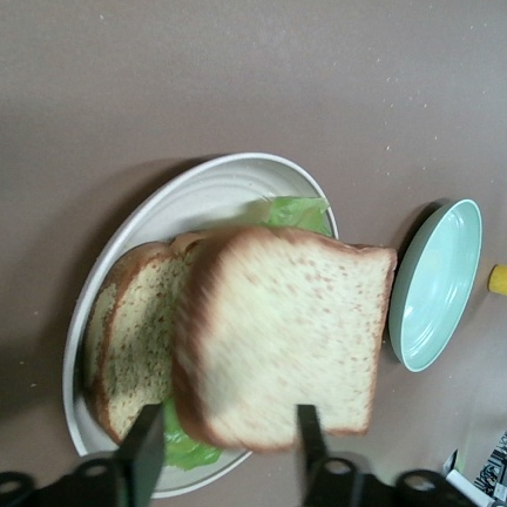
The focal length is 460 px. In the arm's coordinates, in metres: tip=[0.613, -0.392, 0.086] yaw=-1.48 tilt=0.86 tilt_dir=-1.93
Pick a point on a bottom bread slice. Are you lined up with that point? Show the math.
Bottom bread slice: pixel (132, 345)
Where the gripper would land if lowered straight down: (122, 349)
Gap right in the image ~ 0.005 m
Gap up in the image ~ -0.001 m
Image right, in the arm's axes = (cos(yaw), sin(yaw)) = (cos(-1.48), sin(-1.48)) = (0.091, -0.996)
Image up, in the arm's axes = (-sin(yaw), cos(yaw)) = (0.996, 0.091)
Move = gap right * image right + gap up * image up = 0.005 * (0.091, -0.996) + (-0.001) * (0.996, 0.091) = (-0.001, -0.005) m
Target = tip + move = (0.613, -0.392) + (-0.001, -0.005) = (0.612, -0.397) m
Length of the move = sqrt((-0.001)**2 + (-0.005)**2) = 0.005 m
Lined up (within 0.02 m)? 0.005 < 0.02, so yes
